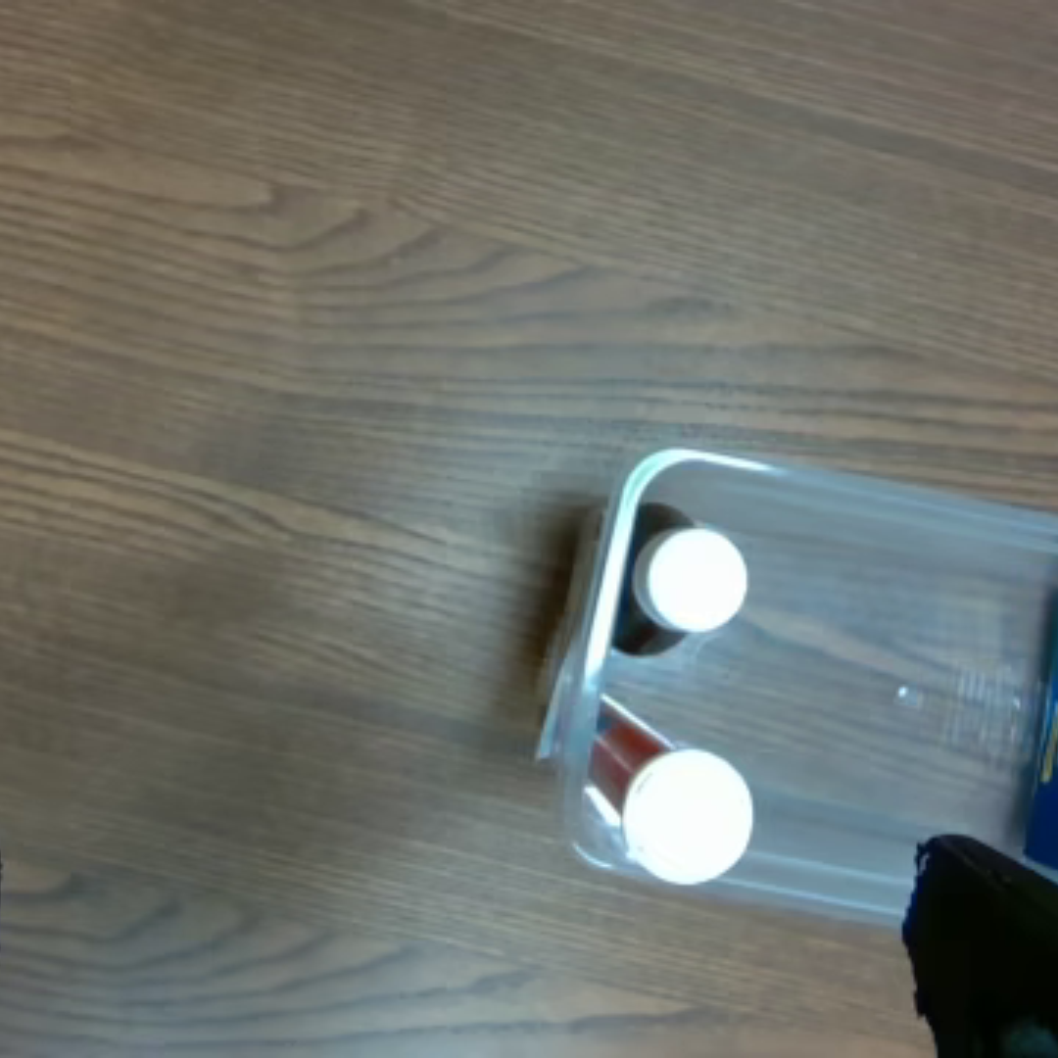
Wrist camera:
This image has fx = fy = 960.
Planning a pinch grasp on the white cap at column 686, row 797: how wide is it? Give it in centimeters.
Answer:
3.3 centimeters
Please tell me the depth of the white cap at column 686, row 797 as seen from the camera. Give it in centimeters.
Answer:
24.5 centimeters
